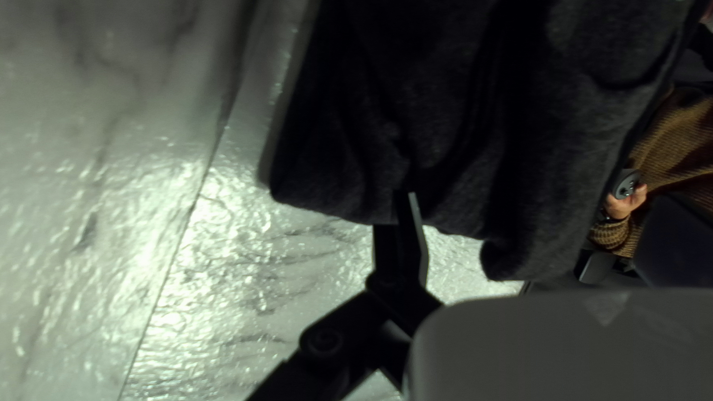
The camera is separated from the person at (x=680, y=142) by 104.6 cm.
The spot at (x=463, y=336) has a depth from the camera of 7.4 cm.
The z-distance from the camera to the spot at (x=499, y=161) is 14.6 cm.
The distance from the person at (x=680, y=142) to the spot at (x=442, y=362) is 128.6 cm.
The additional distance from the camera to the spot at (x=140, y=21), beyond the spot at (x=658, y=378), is 5.1 cm.
